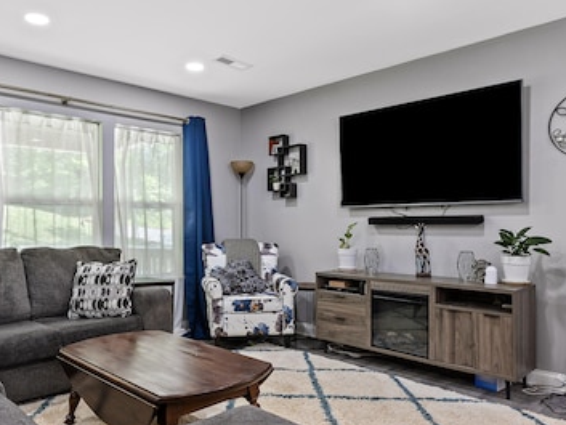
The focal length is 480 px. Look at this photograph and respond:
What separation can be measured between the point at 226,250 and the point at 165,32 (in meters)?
2.15

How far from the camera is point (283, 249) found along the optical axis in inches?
199

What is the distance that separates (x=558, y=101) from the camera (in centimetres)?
343

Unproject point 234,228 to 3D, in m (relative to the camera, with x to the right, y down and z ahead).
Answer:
(-0.56, 0.19, 5.30)

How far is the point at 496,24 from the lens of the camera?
338cm

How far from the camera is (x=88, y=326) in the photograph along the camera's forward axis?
9.70ft

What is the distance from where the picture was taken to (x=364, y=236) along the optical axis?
438 centimetres

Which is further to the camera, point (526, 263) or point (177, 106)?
point (177, 106)

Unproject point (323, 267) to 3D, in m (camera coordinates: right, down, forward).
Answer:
(0.36, 0.53, 4.69)

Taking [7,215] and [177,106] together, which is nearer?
[7,215]

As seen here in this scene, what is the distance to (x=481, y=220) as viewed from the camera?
12.1ft

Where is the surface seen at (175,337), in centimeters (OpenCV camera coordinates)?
(-65, 75, 279)

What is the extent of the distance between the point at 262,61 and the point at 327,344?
2.41 m

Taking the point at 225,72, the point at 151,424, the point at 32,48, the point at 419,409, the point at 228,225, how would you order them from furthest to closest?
the point at 228,225
the point at 225,72
the point at 32,48
the point at 419,409
the point at 151,424

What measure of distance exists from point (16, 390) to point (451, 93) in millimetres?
3658

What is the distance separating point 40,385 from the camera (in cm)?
271

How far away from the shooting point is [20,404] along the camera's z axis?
263cm

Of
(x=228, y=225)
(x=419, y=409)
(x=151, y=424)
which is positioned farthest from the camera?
(x=228, y=225)

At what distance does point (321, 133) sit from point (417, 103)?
39.7 inches

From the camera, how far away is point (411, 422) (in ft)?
8.71

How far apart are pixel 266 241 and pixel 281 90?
1.56 metres

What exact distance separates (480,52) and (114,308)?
324 cm

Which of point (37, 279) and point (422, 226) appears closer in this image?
point (37, 279)
